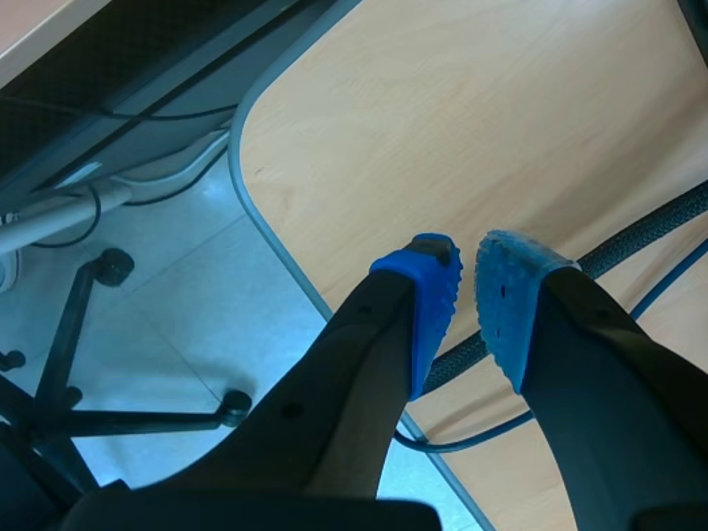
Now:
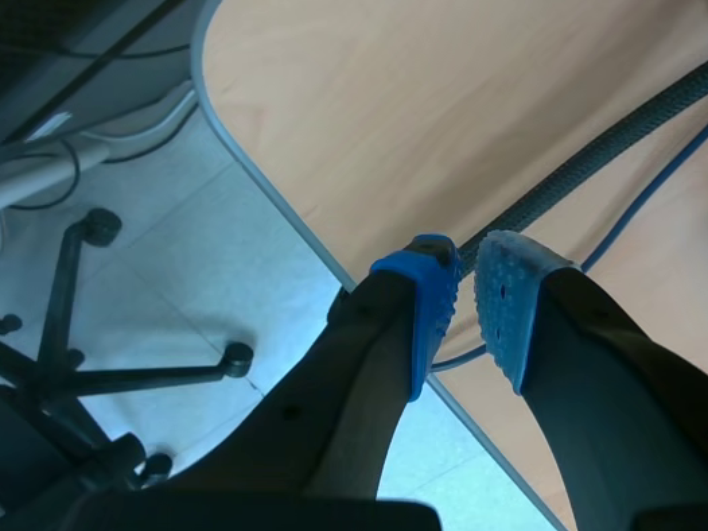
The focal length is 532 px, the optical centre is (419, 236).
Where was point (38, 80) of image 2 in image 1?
[77, 135]
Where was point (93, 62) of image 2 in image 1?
[128, 122]
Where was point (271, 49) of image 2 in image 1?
[305, 136]
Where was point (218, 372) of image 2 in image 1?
[215, 420]
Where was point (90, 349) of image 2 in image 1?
[89, 389]
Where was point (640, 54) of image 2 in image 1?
[653, 160]
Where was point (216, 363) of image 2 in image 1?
[213, 410]
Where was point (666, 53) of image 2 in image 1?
[679, 160]
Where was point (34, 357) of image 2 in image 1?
[32, 394]
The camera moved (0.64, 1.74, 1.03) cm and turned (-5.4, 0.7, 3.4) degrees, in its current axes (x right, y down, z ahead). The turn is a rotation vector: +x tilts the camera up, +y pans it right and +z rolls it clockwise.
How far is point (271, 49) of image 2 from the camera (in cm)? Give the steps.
In image 1: (305, 136)
Lens distortion: small
With the camera's turn undone = (305, 136) rotated by (5.4, -0.7, -3.4) degrees = (288, 90)
Disparity in y = 90 − 49 = 41 px
Pixels from centre = 90 − 236 = -146 px
Depth = (focal length × move down − pixels from centre × move ahead) / disparity = (532 × 1.74 − (-146) × 1.03) / 41 = (925.68 − (-150.38)) / 41 = 1076.06 / 41 = 26.2 cm
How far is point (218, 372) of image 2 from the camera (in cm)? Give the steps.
In image 1: (215, 420)
Lens distortion: small
With the camera's turn undone = (215, 420) rotated by (5.4, -0.7, -3.4) degrees = (223, 378)
Disparity in y = 378 − 372 = 6 px, too small to triangulate
Depth by eye ≈ 109.6 cm
